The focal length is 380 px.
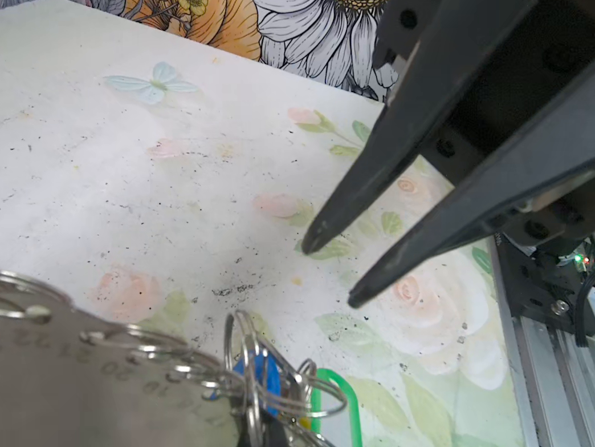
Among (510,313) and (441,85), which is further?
(510,313)

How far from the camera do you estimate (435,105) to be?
0.315 ft

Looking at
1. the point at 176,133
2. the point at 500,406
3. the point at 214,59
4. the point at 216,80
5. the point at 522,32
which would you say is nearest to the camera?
the point at 522,32

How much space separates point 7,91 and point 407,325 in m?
0.466

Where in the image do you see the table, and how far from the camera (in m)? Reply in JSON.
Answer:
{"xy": [27, 167], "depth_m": 0.325}

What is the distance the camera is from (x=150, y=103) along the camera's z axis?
0.449m

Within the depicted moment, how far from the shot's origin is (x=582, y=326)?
0.338 metres

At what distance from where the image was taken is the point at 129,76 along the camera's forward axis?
486 millimetres

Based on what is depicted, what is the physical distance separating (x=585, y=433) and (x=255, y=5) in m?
0.655

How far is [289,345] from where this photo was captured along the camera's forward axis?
10.48 inches

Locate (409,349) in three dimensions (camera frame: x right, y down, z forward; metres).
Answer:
(0.081, 0.087, 0.291)

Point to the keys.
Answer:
[260, 380]

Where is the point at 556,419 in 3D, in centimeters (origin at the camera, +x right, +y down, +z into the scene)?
(17.9, 12.8, 28.4)

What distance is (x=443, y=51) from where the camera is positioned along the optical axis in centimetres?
9.8

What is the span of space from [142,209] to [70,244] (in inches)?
2.54

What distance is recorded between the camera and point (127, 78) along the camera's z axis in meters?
0.482

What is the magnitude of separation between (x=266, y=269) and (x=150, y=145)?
0.189 meters

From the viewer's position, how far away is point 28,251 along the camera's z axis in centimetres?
26.5

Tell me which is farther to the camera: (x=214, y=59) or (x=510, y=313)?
(x=214, y=59)
